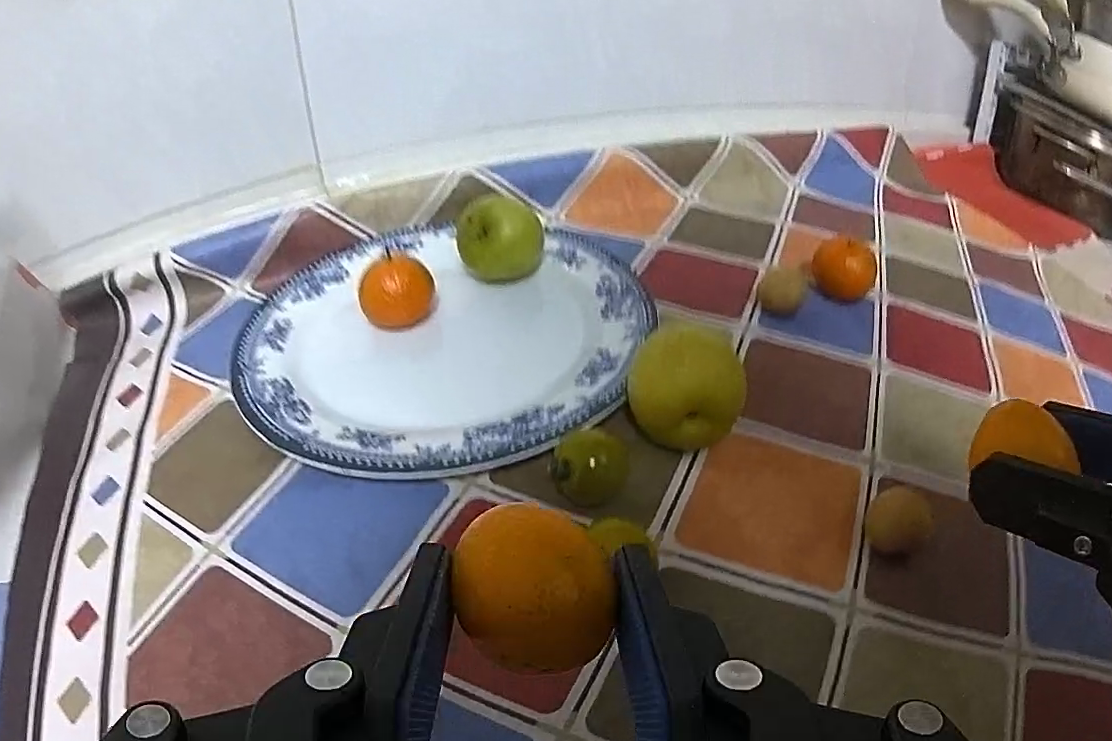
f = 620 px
Which is closer to the camera if you compare the large yellow-green apple at (685, 384) and the tangerine at (395, 289)?
The large yellow-green apple, it seems.
Determine whether the large yellow-green apple at (685, 384) is wider than 3.9 inches. (Y/N)
N.
Between the green apple at (501, 238) and the blue-rimmed white plate at (279, 384), which is nearer the lens?
The blue-rimmed white plate is nearer the lens.
